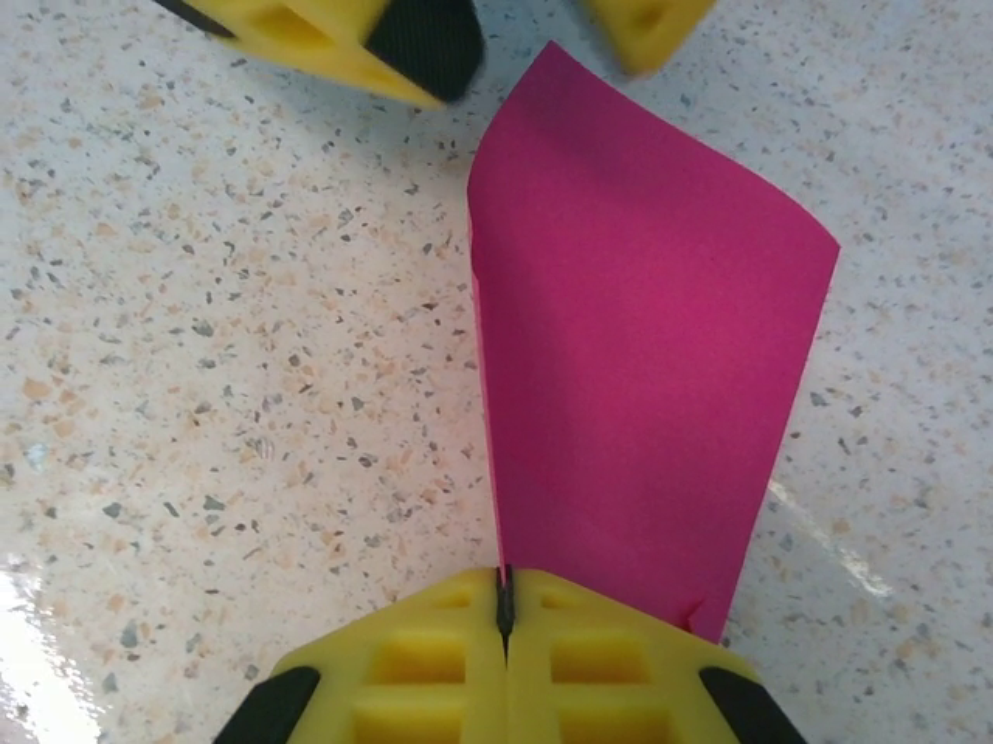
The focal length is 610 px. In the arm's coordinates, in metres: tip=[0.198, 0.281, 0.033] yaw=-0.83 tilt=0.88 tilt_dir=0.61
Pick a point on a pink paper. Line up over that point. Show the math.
Pink paper: pixel (653, 279)
Spot straight below the gripper: (486, 611)
Error right in the image ≈ 0.041 m
Error up in the image ≈ 0.075 m
Image right, in the arm's axes = (cos(yaw), sin(yaw)) = (cos(-0.83), sin(-0.83)) = (0.675, -0.738)
Image up, in the arm's axes = (-sin(yaw), cos(yaw)) = (0.738, 0.675)
Move = error right × image right + error up × image up = 0.041 × (0.675, -0.738) + 0.075 × (0.738, 0.675) = (0.083, 0.020) m
Target = tip + move = (0.198, 0.281) + (0.083, 0.020) = (0.281, 0.301) m
Distance to move = √(0.083² + 0.020²) = 0.085 m
Lined up to begin with (within 0.02 m)? 0.085 ≥ 0.02, so no
